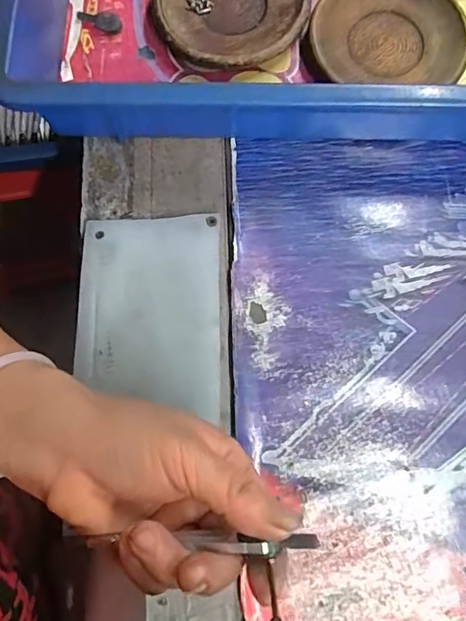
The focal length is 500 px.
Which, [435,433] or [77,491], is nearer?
[77,491]

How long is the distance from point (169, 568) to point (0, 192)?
0.494 meters

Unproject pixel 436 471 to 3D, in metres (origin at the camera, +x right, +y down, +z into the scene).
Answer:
(0.127, 0.097, 0.329)

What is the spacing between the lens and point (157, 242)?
337 mm

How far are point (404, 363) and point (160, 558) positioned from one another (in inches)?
7.75

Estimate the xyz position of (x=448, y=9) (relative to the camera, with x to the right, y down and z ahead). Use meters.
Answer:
(0.161, -0.228, 0.348)

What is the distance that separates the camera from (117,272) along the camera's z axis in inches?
13.16

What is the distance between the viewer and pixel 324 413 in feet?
1.093

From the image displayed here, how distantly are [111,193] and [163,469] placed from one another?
20.1 centimetres

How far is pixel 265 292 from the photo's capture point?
1.119ft

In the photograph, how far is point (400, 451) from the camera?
12.99 inches

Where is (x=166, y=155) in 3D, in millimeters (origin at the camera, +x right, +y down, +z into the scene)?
(-49, -117, 352)

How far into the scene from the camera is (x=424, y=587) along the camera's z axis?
32.0 cm

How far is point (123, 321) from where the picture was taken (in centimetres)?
33.0

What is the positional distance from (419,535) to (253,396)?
13.0 centimetres

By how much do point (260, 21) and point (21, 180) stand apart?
341 mm

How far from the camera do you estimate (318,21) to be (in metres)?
0.348

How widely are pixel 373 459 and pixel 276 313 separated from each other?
0.362ft

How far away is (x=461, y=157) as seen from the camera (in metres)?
0.355

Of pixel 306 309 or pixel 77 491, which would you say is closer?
pixel 77 491
